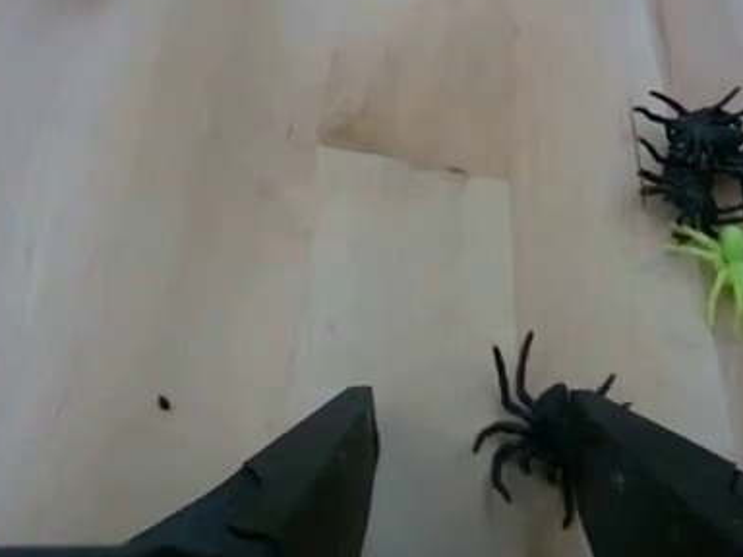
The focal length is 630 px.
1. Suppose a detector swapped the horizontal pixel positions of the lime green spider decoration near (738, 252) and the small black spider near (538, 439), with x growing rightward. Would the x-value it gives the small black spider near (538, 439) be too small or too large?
too large
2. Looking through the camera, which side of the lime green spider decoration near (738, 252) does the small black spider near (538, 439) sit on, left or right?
left
